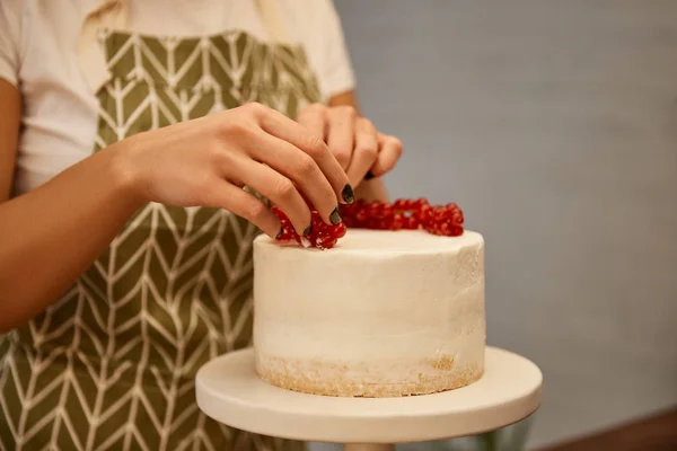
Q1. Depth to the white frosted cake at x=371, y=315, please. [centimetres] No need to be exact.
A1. around 91 cm

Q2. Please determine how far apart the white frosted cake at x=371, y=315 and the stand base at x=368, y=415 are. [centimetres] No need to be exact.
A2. around 9 cm

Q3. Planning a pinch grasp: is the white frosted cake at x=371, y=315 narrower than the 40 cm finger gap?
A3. yes

